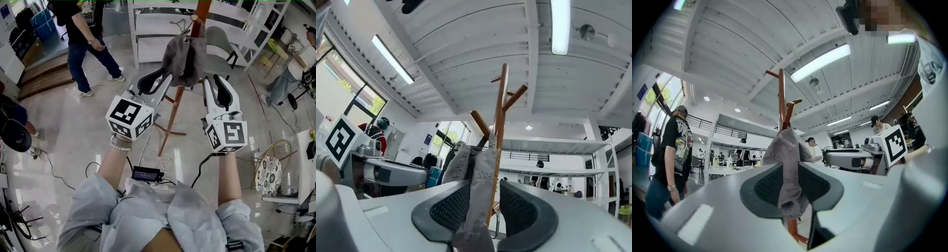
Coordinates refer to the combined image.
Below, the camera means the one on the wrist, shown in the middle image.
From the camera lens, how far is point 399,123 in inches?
119.24

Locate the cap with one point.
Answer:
(474, 184)

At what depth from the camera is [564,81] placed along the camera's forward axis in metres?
1.26

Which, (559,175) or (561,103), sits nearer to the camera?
(559,175)

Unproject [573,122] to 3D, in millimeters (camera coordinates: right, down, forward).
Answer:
(2206, -141, 1556)

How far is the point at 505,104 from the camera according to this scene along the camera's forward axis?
28.6cm

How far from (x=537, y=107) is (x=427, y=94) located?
9.486 feet

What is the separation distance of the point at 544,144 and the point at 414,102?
151.99 inches

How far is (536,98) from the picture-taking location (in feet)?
5.91

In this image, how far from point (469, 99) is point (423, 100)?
1612 millimetres

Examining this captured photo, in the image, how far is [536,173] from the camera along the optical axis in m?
1.29

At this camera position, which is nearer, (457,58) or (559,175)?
(559,175)

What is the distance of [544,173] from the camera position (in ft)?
3.88

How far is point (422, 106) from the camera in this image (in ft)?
10.88

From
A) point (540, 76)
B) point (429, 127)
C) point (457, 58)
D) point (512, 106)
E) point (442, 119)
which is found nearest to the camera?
point (540, 76)

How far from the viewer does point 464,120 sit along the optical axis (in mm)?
2805

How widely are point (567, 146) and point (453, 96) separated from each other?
266.0cm

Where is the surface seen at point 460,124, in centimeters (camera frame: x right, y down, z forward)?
(-61.3, -9.5, 463.3)
